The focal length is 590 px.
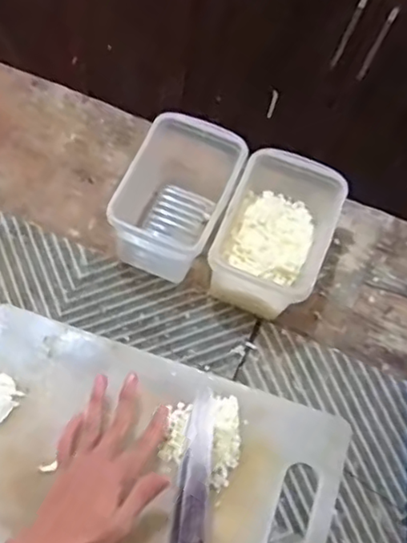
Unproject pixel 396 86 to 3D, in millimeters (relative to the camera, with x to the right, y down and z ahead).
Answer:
(349, -333, 1247)

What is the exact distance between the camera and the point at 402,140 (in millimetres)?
1332

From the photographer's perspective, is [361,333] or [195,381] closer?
[195,381]

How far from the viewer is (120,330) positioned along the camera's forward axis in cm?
64.1

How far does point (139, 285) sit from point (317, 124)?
2.835 ft

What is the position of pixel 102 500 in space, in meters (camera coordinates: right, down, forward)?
(-0.088, 0.202, 0.492)

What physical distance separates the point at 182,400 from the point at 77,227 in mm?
245

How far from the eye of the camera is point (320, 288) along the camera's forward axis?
0.71 meters

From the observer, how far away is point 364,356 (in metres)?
0.67

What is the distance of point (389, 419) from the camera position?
630 mm

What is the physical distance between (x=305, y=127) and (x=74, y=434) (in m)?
1.05

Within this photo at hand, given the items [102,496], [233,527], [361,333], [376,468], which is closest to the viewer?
[102,496]

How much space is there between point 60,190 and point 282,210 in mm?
262

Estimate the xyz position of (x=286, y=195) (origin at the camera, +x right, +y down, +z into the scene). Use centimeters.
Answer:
(8.7, -7.8, 69.8)

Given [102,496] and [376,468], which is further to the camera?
[376,468]

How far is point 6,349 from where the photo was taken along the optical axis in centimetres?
60.1

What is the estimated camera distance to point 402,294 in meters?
0.72

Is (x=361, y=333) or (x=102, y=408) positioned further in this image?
(x=361, y=333)

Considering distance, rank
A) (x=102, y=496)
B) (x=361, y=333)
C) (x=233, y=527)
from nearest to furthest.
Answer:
(x=102, y=496) → (x=233, y=527) → (x=361, y=333)

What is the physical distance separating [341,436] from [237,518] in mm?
140

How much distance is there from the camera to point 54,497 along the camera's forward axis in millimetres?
494

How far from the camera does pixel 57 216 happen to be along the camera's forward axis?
2.335ft

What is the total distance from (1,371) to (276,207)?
0.35 metres
